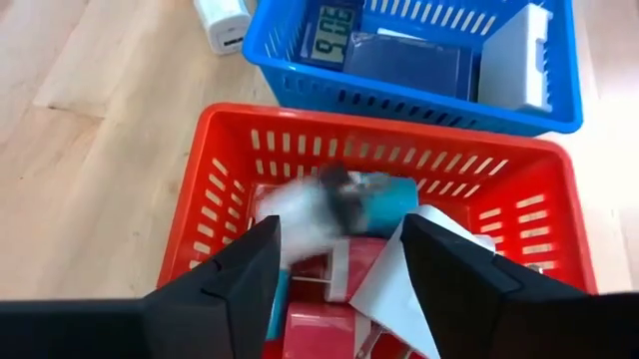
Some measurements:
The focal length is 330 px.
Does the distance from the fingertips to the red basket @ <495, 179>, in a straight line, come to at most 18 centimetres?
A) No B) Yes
B)

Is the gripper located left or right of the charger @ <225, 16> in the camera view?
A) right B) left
A)

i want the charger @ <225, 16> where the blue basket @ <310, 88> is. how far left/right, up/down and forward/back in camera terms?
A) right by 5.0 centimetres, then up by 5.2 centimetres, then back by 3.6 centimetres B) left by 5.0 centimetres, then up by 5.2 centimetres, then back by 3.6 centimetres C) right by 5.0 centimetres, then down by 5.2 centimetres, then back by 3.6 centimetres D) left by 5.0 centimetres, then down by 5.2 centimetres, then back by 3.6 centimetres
C)

